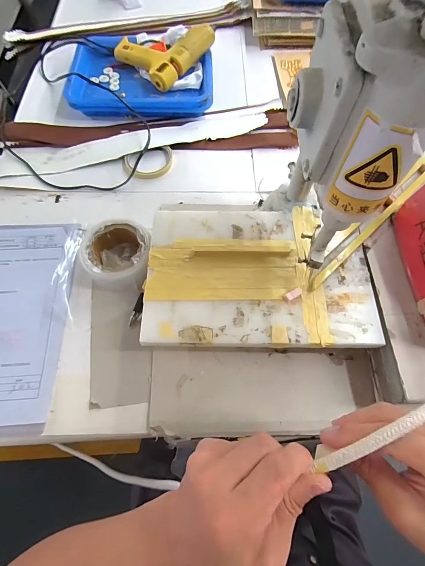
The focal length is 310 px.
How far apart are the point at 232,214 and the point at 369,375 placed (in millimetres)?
292

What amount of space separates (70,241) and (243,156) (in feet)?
1.127

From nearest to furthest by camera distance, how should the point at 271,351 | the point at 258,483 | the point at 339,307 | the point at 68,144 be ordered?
the point at 258,483 → the point at 339,307 → the point at 271,351 → the point at 68,144

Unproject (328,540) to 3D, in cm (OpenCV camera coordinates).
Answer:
(16.0, 35.3, 42.2)

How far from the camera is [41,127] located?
0.572 meters

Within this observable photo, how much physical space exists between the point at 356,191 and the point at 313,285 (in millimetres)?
167

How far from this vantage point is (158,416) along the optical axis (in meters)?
0.388

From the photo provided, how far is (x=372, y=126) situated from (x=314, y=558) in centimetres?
49.7

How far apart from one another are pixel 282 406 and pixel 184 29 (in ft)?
2.438

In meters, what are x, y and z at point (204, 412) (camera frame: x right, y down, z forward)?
(-0.011, 0.168, 0.400)

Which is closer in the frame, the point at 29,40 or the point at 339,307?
the point at 339,307

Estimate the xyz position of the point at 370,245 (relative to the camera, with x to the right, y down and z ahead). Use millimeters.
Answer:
(222, -52, 431)

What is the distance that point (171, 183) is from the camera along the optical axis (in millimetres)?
551

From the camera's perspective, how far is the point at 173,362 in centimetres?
41.9

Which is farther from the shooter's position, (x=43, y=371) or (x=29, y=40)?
(x=29, y=40)

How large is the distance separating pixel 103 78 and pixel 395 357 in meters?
0.721

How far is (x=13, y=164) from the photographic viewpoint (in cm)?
53.9

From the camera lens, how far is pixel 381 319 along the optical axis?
0.385 metres

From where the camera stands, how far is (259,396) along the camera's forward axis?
407 mm

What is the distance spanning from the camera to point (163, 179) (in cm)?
55.4

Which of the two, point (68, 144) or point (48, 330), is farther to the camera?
point (68, 144)

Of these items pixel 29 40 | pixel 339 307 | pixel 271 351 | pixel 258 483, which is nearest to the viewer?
pixel 258 483

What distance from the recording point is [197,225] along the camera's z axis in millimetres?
446
